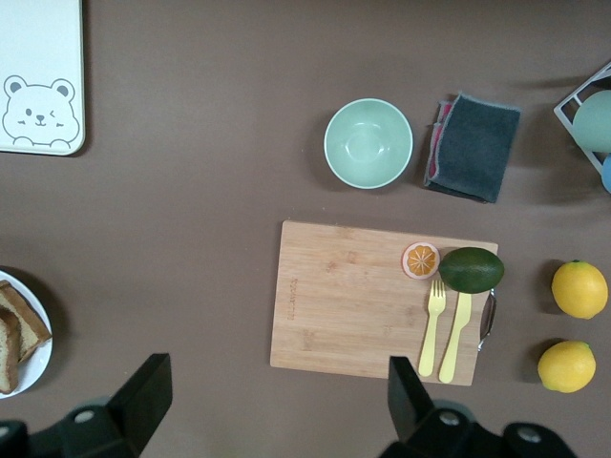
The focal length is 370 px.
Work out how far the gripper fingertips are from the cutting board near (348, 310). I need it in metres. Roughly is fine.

about 0.42 m

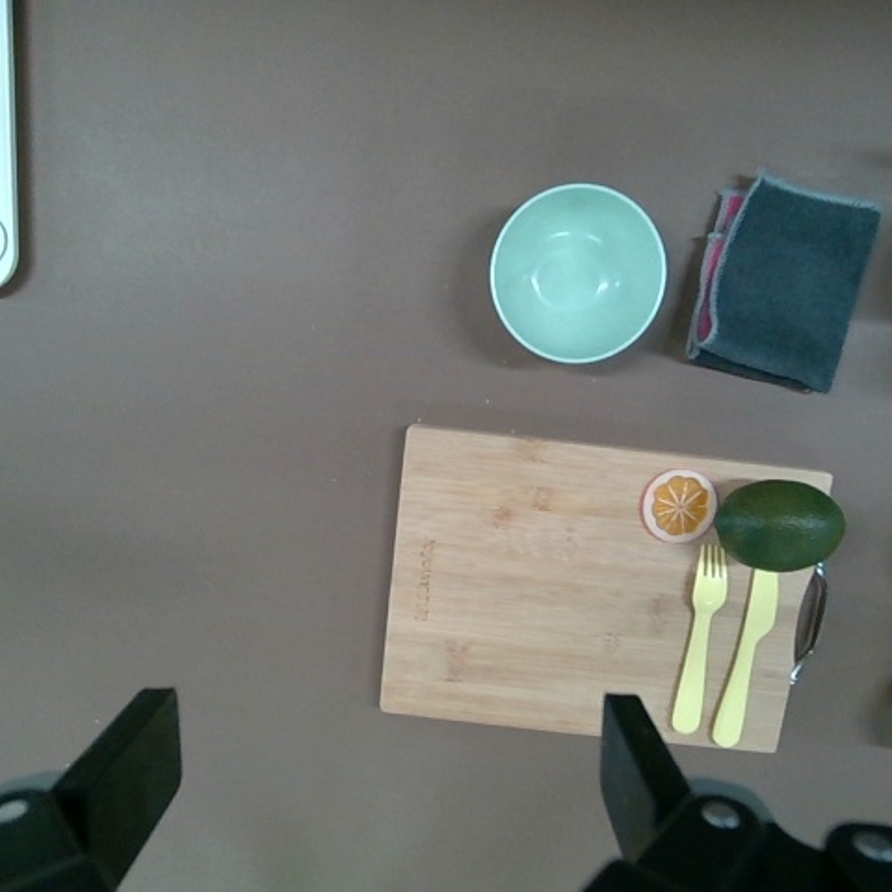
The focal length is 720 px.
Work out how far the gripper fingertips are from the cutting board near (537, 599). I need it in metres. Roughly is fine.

about 0.42 m

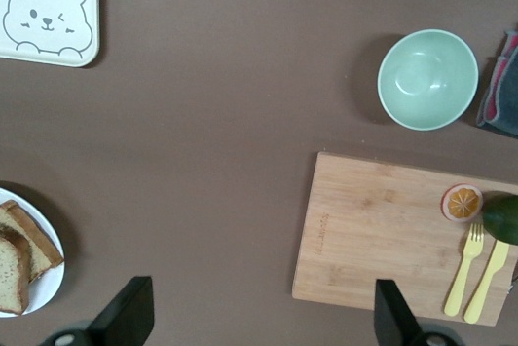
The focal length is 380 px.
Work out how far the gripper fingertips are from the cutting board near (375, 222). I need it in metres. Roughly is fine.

about 0.41 m

